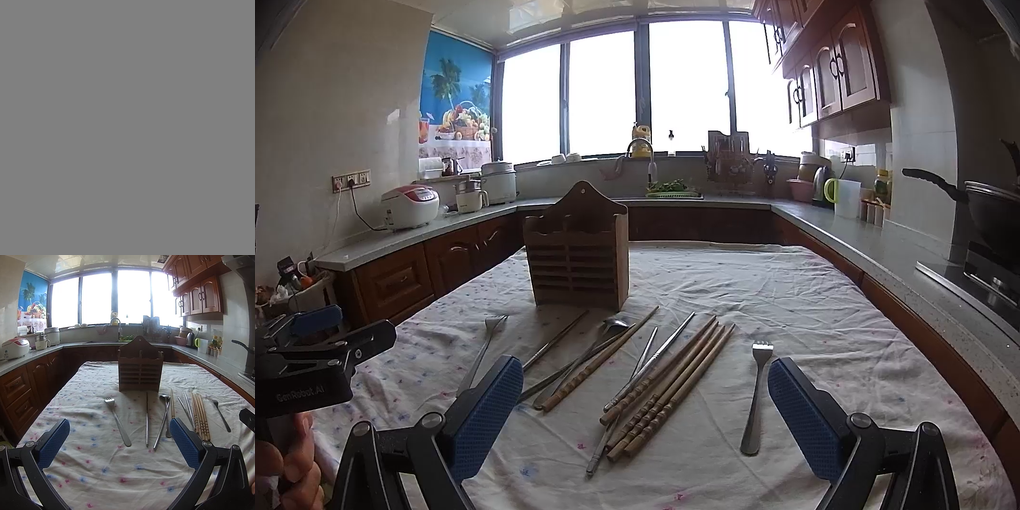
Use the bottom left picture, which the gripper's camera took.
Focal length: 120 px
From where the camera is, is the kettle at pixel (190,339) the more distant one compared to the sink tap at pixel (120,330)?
no
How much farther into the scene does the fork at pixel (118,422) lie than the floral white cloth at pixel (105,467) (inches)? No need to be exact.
It's 4 inches farther away.
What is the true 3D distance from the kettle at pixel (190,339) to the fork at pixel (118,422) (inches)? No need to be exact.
63 inches or so.
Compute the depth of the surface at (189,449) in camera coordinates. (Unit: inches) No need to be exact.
About 3 inches.
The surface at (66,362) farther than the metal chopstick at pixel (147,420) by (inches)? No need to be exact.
That's about 47 inches.
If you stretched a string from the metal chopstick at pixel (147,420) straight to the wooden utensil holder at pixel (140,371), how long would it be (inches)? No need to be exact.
About 7 inches apart.
